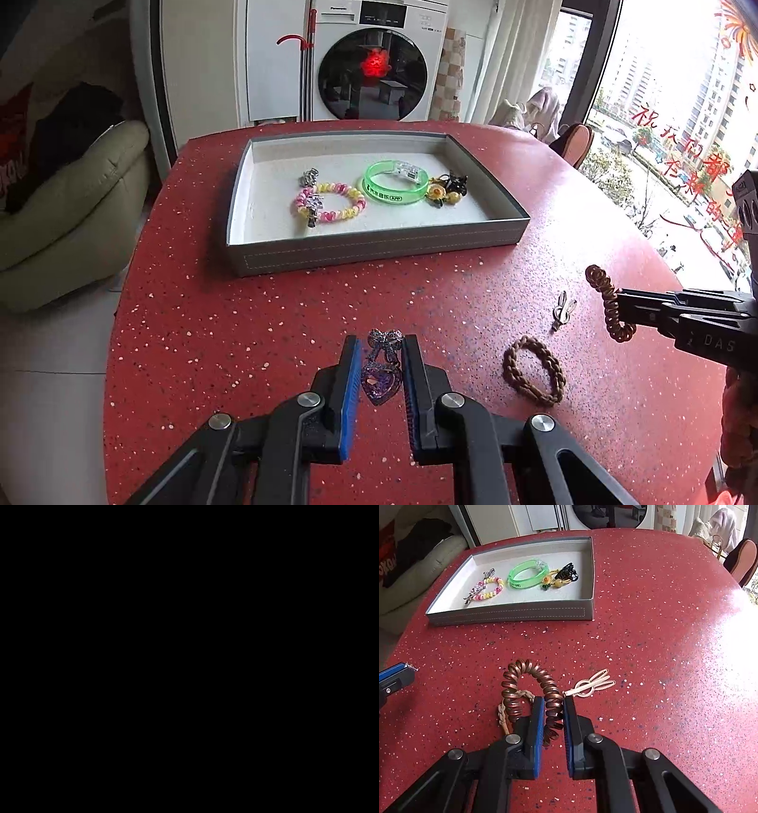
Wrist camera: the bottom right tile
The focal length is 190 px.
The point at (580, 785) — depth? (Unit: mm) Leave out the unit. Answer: 145
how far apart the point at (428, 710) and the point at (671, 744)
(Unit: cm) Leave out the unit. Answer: 29.6
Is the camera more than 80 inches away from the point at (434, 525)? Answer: no
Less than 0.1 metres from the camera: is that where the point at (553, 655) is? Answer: no
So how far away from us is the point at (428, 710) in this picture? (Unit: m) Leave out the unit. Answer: 0.198
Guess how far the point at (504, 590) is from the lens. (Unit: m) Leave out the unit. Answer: 0.299
